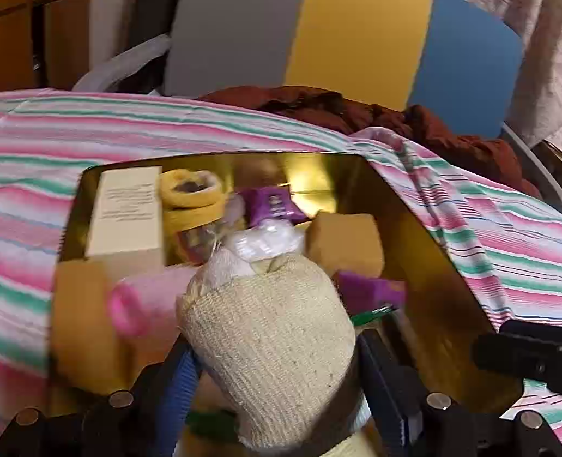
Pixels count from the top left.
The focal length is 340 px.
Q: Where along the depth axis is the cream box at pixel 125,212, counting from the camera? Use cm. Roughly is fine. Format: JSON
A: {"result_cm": 22}
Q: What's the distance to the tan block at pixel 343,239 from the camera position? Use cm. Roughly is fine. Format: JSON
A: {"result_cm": 26}
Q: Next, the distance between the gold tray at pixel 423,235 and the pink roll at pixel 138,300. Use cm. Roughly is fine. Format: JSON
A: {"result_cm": 22}
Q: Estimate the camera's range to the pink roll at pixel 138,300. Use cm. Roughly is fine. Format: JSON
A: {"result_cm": 16}
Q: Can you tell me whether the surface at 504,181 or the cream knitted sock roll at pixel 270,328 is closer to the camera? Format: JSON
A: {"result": "cream knitted sock roll at pixel 270,328"}
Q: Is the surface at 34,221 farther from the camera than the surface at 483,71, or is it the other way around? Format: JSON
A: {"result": "surface at 483,71"}
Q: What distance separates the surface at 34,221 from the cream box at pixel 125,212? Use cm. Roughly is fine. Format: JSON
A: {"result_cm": 14}
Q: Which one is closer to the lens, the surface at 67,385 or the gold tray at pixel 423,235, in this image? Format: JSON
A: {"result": "surface at 67,385"}
